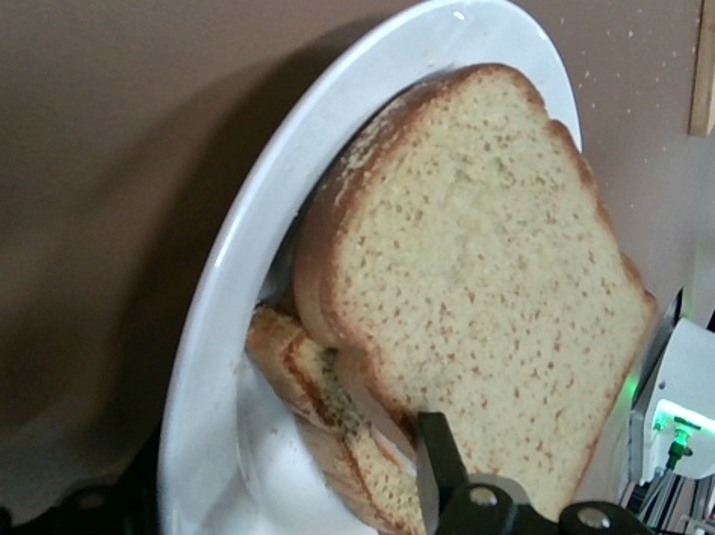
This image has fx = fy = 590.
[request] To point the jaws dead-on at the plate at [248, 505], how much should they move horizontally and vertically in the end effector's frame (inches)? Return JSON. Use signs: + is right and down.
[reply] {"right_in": -0.6, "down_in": 0.6}
